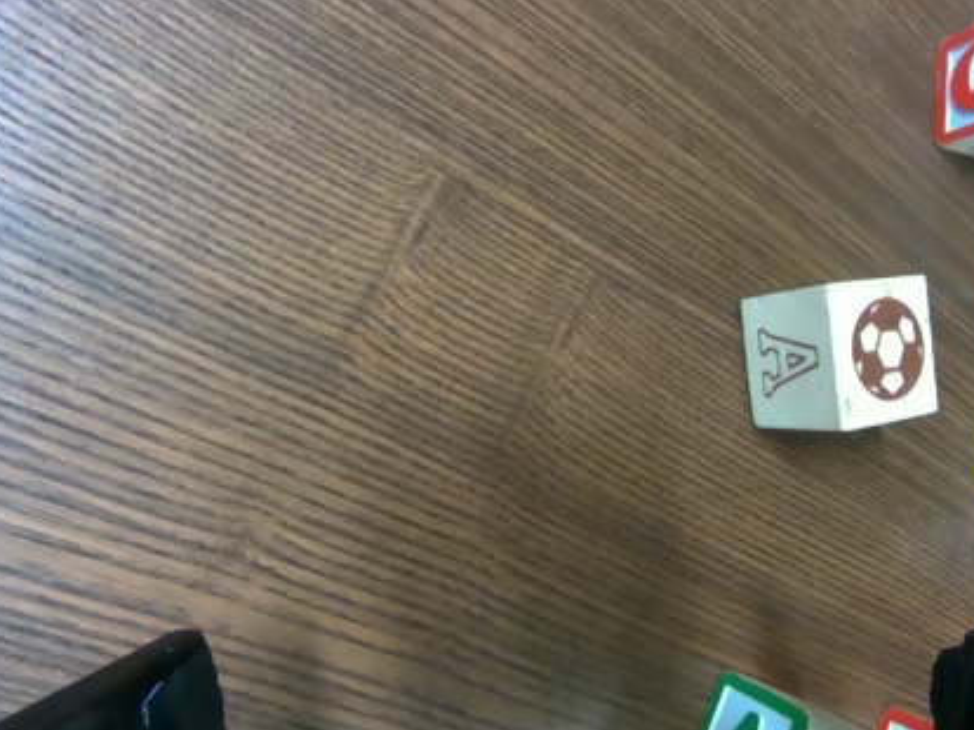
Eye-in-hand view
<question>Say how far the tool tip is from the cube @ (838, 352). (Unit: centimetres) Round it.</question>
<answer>about 9 centimetres</answer>
